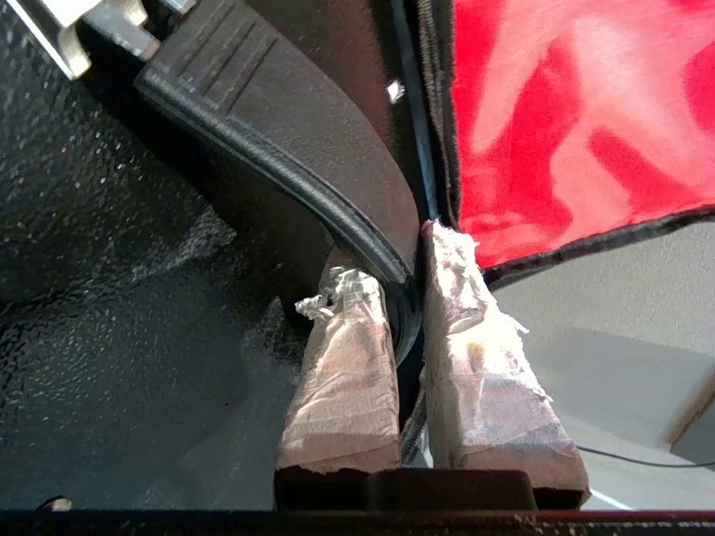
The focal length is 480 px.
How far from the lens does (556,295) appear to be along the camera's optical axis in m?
0.444

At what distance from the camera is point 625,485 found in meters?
0.636

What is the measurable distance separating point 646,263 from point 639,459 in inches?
12.86

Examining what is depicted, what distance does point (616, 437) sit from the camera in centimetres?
55.5

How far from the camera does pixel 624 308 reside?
0.409 meters

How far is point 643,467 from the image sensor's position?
22.76 inches

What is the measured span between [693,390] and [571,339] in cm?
11.1

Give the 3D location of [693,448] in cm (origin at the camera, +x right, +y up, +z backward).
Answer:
(35.1, -18.9, -48.9)

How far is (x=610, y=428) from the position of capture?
0.548 metres

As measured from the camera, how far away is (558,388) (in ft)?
1.789

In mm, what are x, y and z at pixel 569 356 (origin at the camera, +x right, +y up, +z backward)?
(222, -94, -497)

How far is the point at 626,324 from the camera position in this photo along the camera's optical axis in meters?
0.420

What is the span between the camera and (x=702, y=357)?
0.398m

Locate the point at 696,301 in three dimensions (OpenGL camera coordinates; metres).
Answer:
(0.263, -0.026, -0.364)
